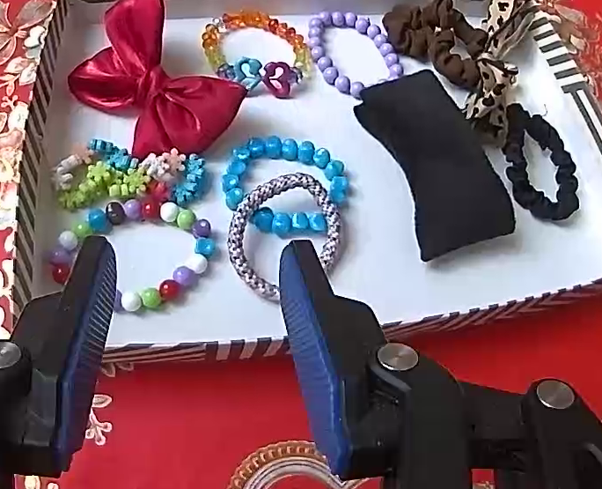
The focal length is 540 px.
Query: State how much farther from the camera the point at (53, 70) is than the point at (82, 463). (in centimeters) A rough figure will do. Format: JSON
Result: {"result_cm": 6}
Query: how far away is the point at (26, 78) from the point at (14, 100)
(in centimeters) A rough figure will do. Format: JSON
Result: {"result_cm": 2}
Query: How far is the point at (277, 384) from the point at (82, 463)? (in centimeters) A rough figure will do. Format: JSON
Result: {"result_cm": 9}
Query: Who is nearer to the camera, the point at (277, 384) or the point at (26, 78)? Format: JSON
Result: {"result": "point at (277, 384)"}
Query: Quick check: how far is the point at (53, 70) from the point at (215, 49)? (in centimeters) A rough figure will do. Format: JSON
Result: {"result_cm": 10}
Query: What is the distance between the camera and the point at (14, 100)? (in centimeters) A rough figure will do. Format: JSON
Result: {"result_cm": 29}
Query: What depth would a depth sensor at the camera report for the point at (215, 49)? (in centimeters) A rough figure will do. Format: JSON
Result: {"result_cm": 31}
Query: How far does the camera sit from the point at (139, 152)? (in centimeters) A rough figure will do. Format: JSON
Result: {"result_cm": 27}
